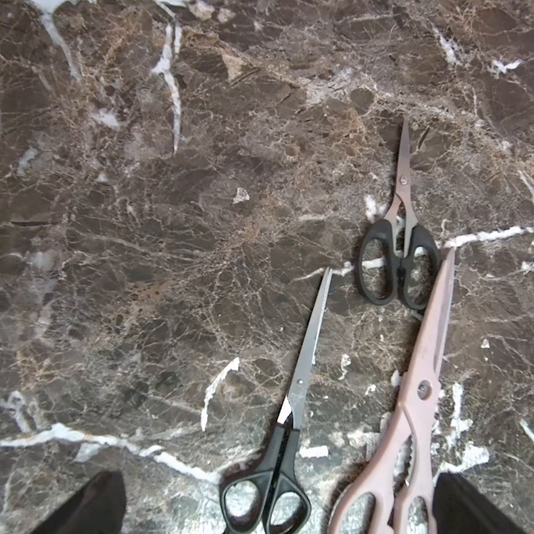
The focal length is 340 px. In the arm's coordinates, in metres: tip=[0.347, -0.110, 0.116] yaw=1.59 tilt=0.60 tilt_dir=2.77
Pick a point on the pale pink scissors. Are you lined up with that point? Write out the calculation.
Pale pink scissors: at (406, 442)
Where the gripper would land if lowered vertically: (232, 408)
Error right in the picture ≈ 0.109 m
Error up in the picture ≈ -0.024 m
Picture right, in the arm's axes = (cos(yaw), sin(yaw)) = (cos(1.59), sin(1.59)) = (-0.019, 1.000)
Picture up, in the arm's axes = (-sin(yaw), cos(yaw)) = (-1.000, -0.019)
Move = error right * picture right + error up * picture up = 0.109 * (-0.019, 1.000) + (-0.024) * (-1.000, -0.019) = (0.022, 0.109) m
Goal = tip + move = (0.347, -0.110) + (0.022, 0.109) = (0.369, -0.001) m
Distance to move = sqrt(0.022^2 + 0.109^2) = 0.111 m
Lined up (within 0.02 m)? 0.111 >= 0.02, so no
